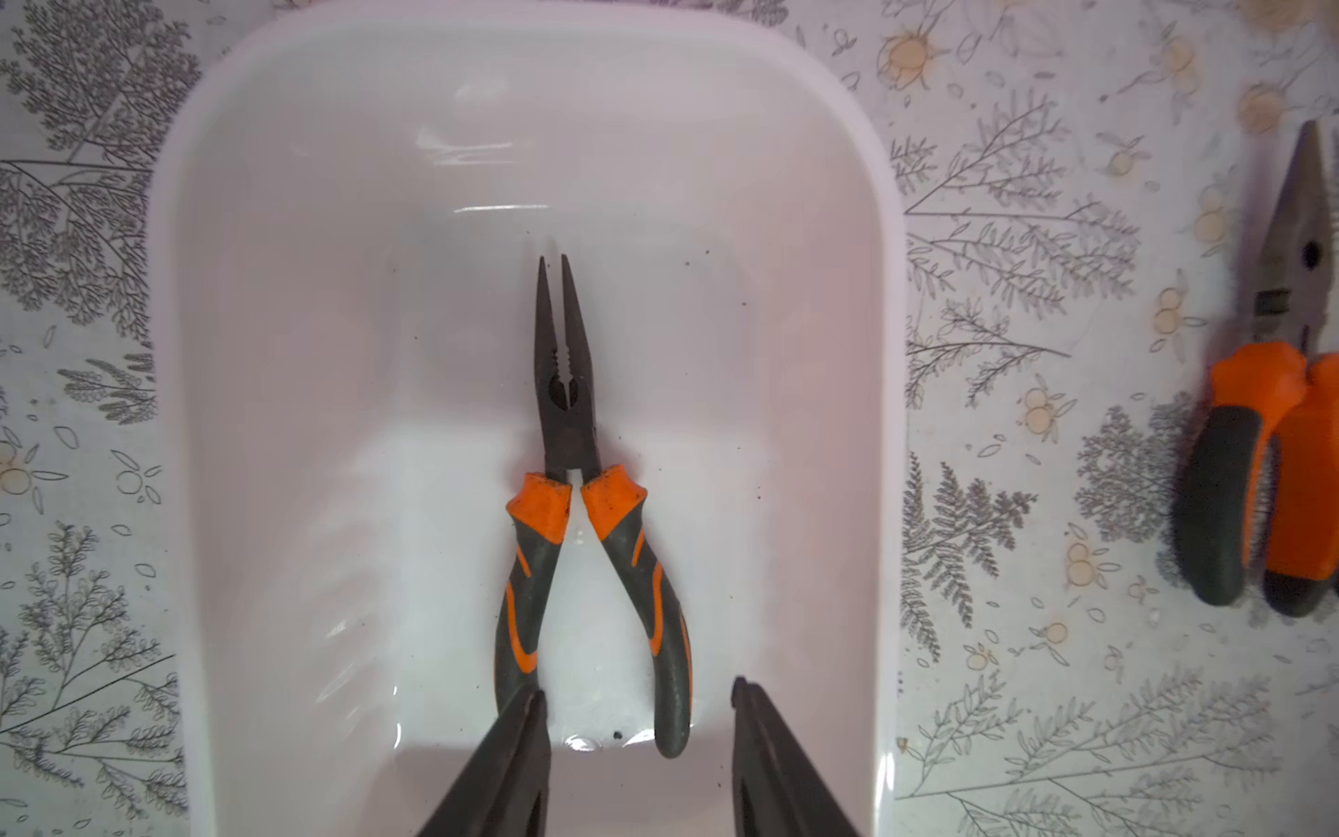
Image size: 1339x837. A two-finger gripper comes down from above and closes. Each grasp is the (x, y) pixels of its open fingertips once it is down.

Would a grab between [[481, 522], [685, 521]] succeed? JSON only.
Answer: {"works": true}

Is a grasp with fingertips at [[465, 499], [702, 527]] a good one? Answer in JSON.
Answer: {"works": true}

